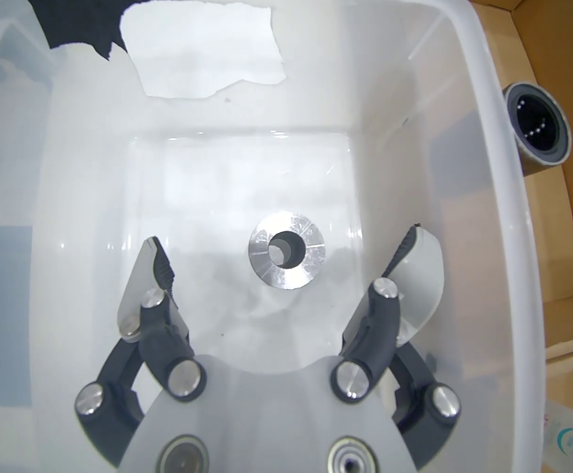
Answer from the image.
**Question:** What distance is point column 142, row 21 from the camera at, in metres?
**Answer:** 0.080

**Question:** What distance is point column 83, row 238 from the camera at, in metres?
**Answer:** 0.139

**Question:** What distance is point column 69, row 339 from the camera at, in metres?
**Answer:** 0.134

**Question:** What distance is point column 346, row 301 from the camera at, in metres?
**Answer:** 0.163

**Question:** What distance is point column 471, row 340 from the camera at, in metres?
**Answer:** 0.086

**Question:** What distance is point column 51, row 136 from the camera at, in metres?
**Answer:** 0.103

